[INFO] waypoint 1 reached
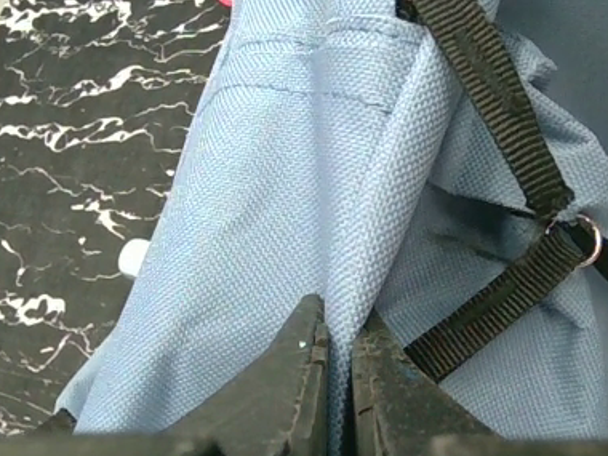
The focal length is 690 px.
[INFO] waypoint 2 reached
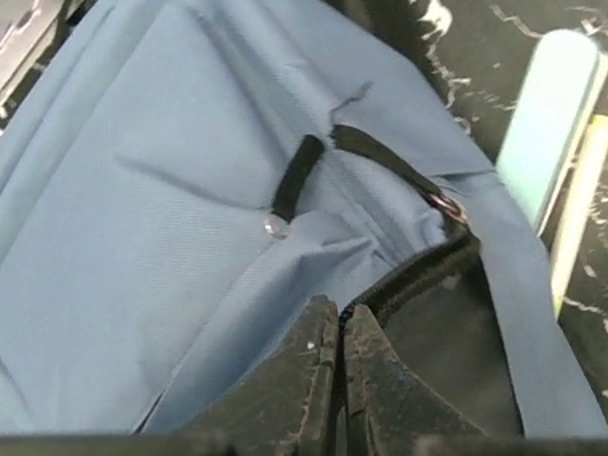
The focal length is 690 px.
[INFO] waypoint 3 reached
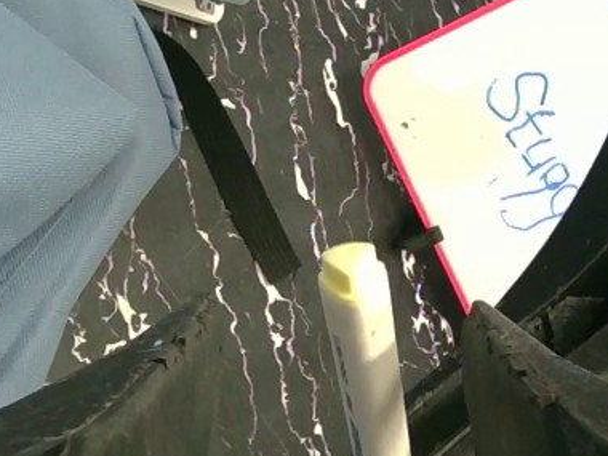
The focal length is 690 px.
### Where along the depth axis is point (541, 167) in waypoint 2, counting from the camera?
approximately 31.4 centimetres

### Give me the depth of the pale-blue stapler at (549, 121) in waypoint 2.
approximately 30.7 centimetres

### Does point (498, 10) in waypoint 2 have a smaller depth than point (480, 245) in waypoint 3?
yes

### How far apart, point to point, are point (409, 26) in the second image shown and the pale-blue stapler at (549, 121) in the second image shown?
approximately 10.9 centimetres

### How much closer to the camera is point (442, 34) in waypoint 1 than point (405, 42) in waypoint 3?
47.3 centimetres

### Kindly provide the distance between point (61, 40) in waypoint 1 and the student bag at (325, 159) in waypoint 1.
approximately 61.5 centimetres

